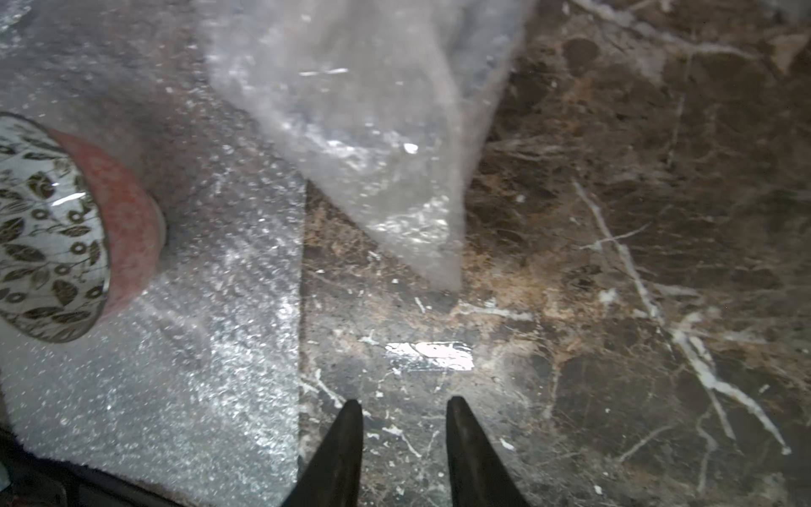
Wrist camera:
> How far left or right should I steer the arm to line up with the bubble wrap at column 164, row 400?
left by 197 millimetres
> How far does the TCP still need to travel forward to reach the level of the bubble wrap at column 164, row 400?
93 millimetres
